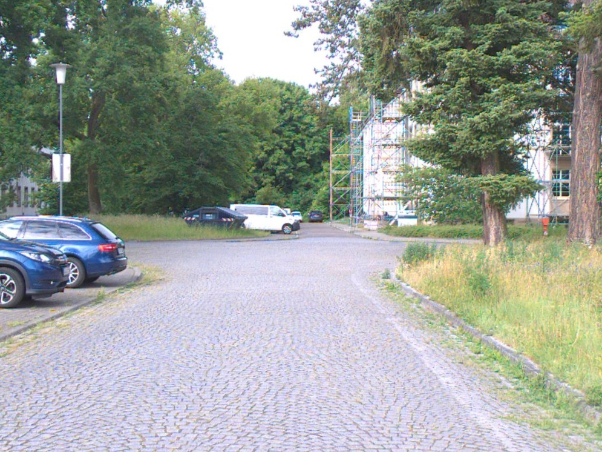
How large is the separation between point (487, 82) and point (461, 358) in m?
17.4

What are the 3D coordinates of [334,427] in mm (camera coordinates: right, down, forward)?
(237, 1375, 7021)

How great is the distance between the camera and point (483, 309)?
13887 mm

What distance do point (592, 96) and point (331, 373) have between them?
20.3 meters

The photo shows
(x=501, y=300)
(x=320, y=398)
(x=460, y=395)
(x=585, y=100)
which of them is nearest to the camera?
(x=320, y=398)

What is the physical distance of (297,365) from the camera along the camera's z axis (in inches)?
390

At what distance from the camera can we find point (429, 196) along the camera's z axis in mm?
59702

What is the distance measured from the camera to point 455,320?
14498mm

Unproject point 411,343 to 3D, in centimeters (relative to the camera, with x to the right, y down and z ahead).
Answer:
(136, 137, 1204)

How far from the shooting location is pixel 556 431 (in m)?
7.45

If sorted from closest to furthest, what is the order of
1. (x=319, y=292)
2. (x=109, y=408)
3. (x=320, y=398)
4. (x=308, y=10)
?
(x=109, y=408) → (x=320, y=398) → (x=319, y=292) → (x=308, y=10)

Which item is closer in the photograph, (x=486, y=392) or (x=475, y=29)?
(x=486, y=392)

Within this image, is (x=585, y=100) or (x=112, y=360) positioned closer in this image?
(x=112, y=360)

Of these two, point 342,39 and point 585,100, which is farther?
point 342,39

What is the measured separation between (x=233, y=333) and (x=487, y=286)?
14.3 feet

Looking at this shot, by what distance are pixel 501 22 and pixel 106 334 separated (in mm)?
18310

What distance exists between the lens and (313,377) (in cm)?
921

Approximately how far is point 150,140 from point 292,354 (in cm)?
6110

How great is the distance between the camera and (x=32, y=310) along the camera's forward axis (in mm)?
16248

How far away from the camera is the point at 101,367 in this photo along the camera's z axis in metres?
9.68

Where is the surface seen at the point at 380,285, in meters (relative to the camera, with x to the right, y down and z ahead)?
(1.79, 1.28, 22.07)

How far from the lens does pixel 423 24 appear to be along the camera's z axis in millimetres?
29105

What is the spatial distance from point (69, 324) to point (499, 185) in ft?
52.6
